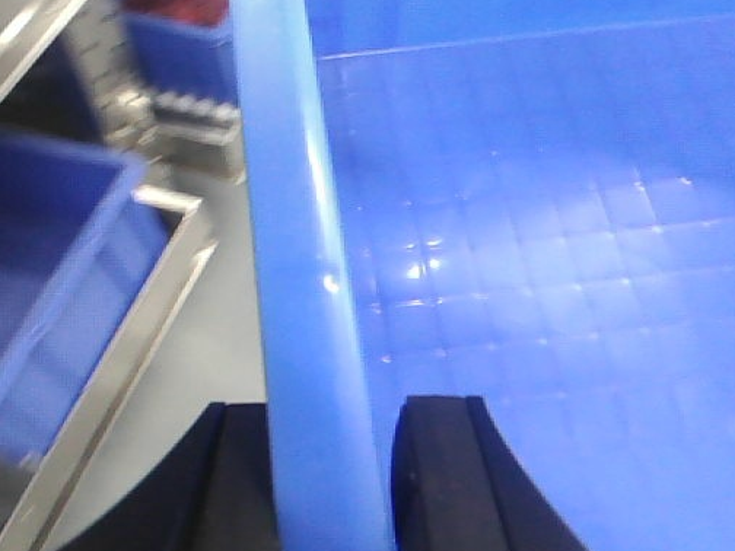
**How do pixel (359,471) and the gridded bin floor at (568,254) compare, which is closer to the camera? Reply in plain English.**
Pixel (359,471) sits closer.

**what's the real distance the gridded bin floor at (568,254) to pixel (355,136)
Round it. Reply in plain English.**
Best guess: 4 inches.

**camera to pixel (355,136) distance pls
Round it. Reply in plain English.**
Estimated at 13 inches.

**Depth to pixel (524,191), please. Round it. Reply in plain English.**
It's 12 inches away.

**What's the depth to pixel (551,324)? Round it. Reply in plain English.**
Roughly 11 inches.

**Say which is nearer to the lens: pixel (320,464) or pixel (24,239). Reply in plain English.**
Pixel (320,464), I think.

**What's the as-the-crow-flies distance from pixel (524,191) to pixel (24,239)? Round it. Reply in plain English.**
It comes to 36 inches.

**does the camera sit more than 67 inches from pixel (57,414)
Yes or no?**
No

